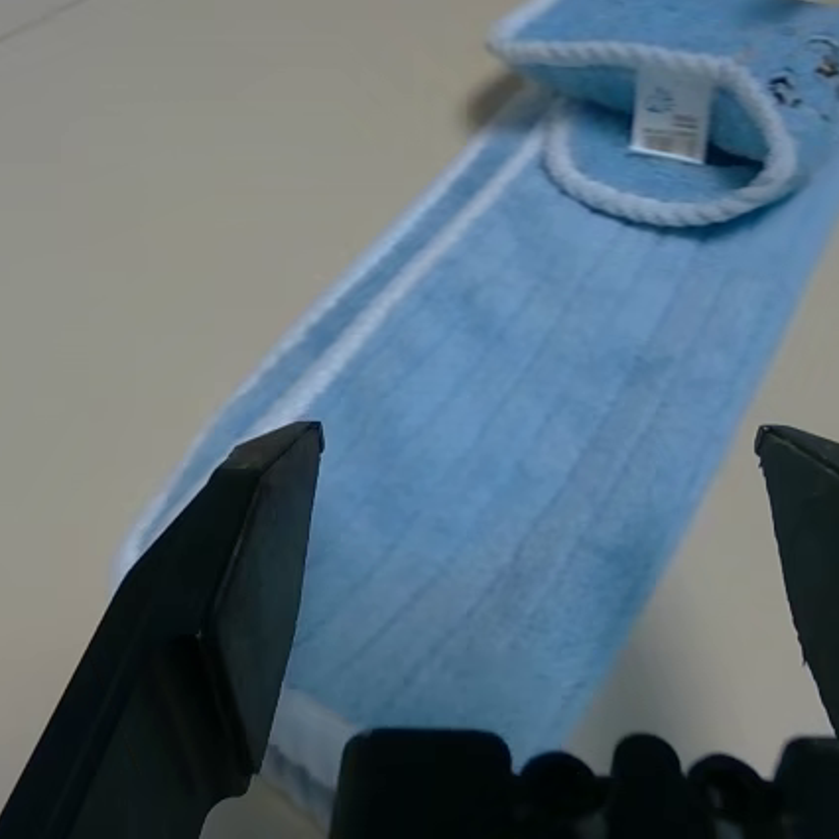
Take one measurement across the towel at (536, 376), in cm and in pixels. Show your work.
Physical size ≈ 12.7 cm
Endpoints: (367, 254), (701, 495)
Size in the image = √((701 - 367)² + (495 - 254)²) = 412 px
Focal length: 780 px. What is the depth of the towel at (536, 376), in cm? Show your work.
Depth = focal length × physical size / size in the image = 780 × 12.7 / 412 = 24.0 cm
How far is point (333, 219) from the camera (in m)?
0.28
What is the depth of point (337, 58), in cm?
35.4
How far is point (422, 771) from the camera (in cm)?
6.2
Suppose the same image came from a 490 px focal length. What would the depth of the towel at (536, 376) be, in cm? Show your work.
Depth = focal length × physical size / size in the image = 490 × 12.7 / 412 = 15.1 cm
